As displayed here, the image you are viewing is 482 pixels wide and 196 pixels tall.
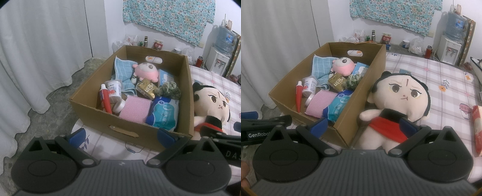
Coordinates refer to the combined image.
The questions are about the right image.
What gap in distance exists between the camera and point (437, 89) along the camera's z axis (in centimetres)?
39.0

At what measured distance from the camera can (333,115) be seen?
279 mm

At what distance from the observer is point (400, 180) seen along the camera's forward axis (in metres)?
0.04

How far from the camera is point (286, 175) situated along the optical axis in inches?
1.32

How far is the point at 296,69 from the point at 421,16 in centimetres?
169.6

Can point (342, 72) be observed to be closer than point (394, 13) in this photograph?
Yes

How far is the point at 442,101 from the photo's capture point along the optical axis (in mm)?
347

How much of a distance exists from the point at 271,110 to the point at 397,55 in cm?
122.0

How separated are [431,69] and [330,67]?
488 mm

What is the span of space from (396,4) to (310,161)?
5.982ft

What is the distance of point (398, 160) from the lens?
0.05 m

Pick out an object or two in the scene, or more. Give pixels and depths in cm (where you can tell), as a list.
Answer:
- big doll (399, 98)
- cardboard box (368, 84)
- checked bedsheet (437, 75): 44.7 cm

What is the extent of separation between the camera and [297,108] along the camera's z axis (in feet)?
1.14

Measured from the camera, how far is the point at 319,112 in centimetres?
31.0

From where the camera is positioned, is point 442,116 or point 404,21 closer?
point 442,116

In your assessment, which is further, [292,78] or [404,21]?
[404,21]

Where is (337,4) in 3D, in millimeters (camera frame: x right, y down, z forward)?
(-385, -1354, 1205)

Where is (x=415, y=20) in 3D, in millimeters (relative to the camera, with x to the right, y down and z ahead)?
(751, -1101, 1243)
